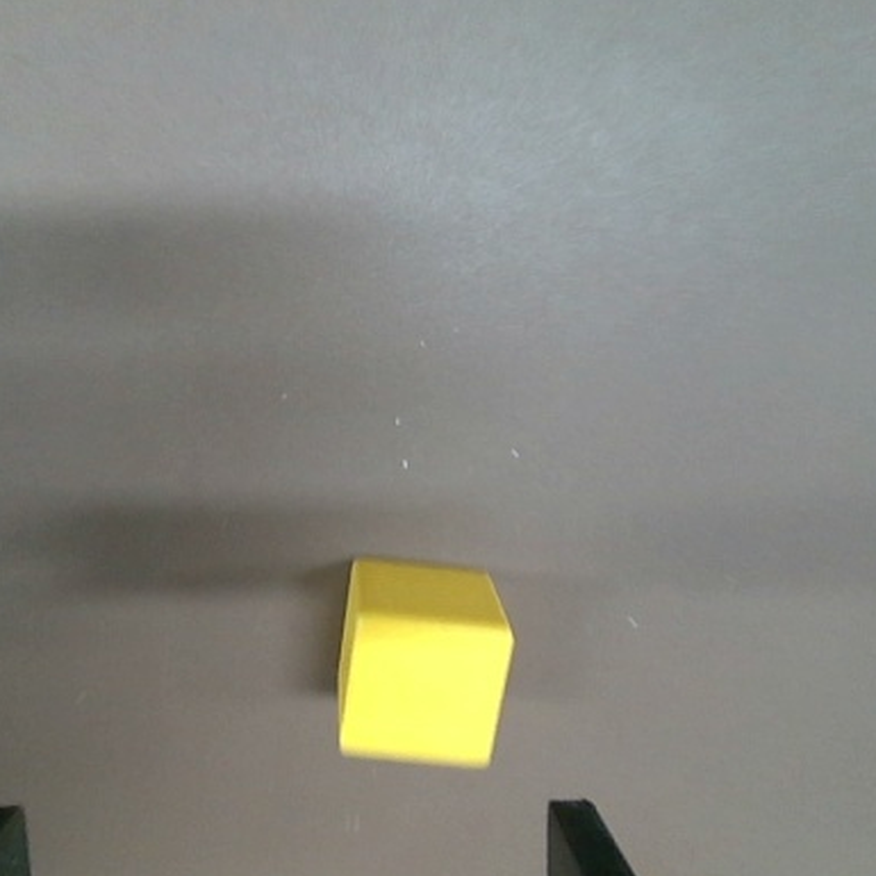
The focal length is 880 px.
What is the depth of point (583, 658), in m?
0.327
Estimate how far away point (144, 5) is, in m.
0.263
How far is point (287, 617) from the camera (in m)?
0.321
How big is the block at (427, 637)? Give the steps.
True size ~ 6.6 cm
Endpoints: (415, 760), (435, 568)
Size in pixels = sqrt((435 - 415)**2 + (760 - 568)**2) = 193 px
